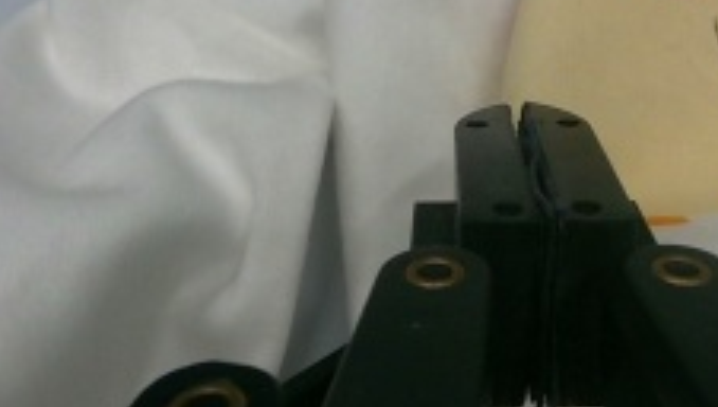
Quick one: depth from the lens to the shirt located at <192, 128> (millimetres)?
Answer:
About 109 mm.
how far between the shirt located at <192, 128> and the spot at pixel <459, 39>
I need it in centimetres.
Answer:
About 5.3 cm.
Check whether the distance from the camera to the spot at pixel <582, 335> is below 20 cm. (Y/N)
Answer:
Y.
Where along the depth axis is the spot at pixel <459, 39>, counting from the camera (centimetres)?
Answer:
About 13.1 cm.
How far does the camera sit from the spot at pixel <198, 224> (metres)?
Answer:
About 0.103 m.
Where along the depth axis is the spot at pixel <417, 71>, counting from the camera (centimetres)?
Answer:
About 12.4 cm.
